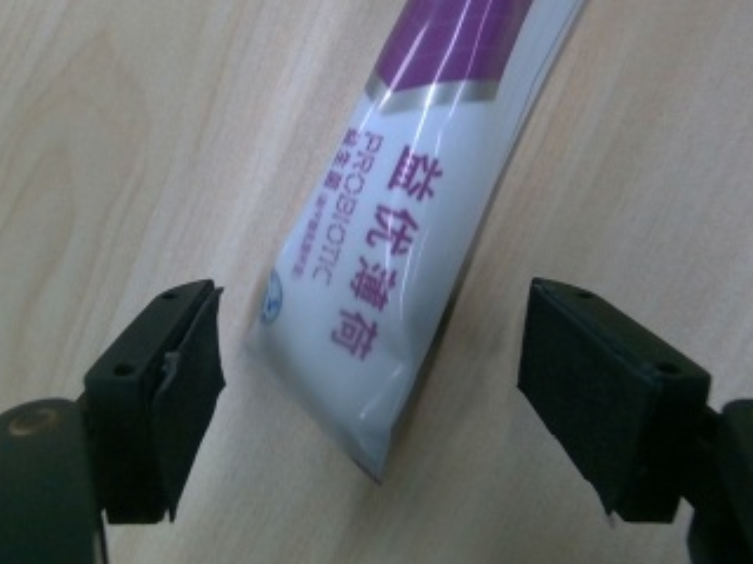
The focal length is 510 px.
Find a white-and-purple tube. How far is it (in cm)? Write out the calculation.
Location: (380, 240)
Opposite edges: (326, 173), (471, 235)
Apparent size = sqrt((471 - 326)**2 + (235 - 173)**2) = 158 px
Actual size ~ 2.9 cm
Depth = focal length * actual size / apparent size = 510 * 2.9 / 158 = 9.4 cm
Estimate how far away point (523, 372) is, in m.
0.094
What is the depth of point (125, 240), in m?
0.131
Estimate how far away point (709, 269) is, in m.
0.115
